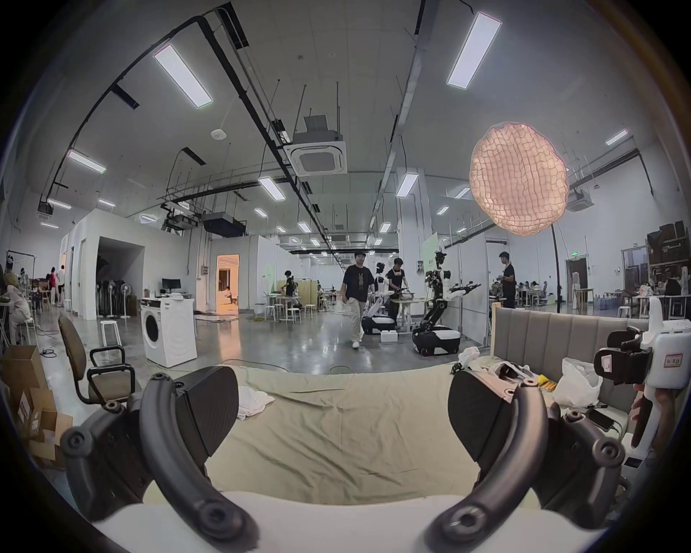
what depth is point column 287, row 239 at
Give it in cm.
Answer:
808 cm
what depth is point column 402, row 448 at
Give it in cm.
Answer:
48 cm
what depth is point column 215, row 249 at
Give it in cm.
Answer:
692 cm
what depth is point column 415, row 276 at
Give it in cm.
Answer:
623 cm
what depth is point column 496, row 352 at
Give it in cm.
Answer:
112 cm
